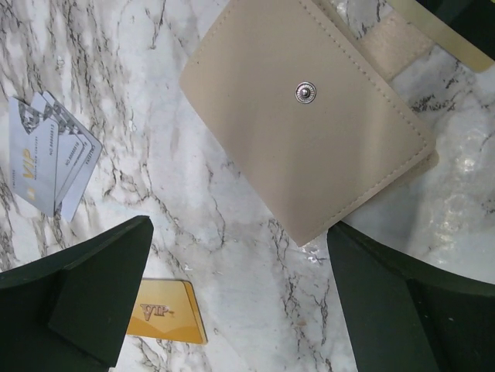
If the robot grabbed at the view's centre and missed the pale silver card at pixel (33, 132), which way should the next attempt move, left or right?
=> Left
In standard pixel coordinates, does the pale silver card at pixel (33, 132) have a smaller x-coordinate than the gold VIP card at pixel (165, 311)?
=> Yes
